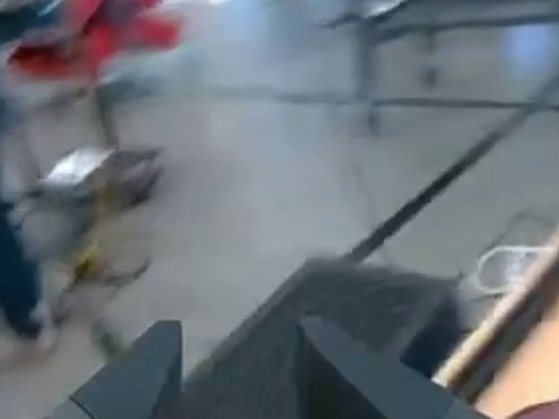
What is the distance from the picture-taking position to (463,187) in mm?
2414

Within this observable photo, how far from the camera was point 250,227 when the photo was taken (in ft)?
8.017

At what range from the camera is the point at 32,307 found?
1.819 metres

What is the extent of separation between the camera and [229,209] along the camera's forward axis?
261.0 centimetres

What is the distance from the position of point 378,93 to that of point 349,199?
1.110m

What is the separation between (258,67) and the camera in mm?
4299

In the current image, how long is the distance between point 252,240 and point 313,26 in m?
2.693

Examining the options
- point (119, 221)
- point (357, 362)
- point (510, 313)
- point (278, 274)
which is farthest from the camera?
point (119, 221)

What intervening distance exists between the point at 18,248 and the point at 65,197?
4.035 feet

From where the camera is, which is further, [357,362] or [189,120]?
[189,120]

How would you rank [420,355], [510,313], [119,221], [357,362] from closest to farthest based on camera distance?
[357,362]
[510,313]
[420,355]
[119,221]

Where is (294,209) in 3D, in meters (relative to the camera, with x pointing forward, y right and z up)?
(2.510, 0.048, -0.002)

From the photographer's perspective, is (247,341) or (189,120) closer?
(247,341)

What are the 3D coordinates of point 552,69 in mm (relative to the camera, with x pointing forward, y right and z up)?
(3279, 1275, 659)

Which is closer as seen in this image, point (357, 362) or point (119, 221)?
point (357, 362)

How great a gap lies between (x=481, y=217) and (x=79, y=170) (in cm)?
170.7

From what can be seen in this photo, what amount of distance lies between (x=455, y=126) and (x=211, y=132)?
1253 millimetres

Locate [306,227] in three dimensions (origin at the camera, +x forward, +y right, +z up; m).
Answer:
(2.364, 0.087, -0.067)

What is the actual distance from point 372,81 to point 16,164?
76.55 inches

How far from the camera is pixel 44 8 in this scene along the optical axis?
8.438ft

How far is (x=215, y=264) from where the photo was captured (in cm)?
224.9

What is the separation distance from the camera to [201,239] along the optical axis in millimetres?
2430

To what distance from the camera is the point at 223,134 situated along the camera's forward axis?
3.388 m
